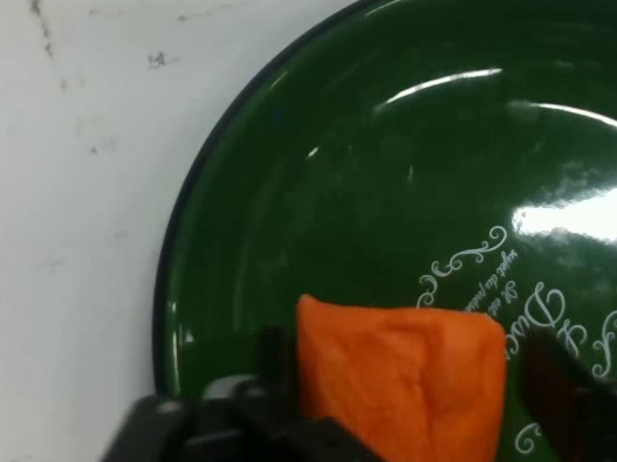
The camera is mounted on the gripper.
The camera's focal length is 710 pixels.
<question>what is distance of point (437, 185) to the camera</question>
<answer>23.7 cm</answer>
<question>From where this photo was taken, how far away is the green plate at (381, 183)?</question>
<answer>23.7 cm</answer>
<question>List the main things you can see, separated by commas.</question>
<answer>green plate, orange cloth-like item, dark gripper parts, white surface</answer>
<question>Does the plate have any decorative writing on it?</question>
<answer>Yes, there is pale, curly lettering on the plate.</answer>
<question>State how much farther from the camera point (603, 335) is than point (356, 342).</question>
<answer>4.9 cm</answer>
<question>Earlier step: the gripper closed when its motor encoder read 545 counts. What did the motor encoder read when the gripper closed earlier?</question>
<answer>545 counts</answer>
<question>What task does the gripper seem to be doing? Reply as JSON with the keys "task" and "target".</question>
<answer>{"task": "picking up or placing an item at a plate", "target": "orange cloth-like item"}</answer>
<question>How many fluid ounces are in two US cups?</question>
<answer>16 fluid ounces</answer>
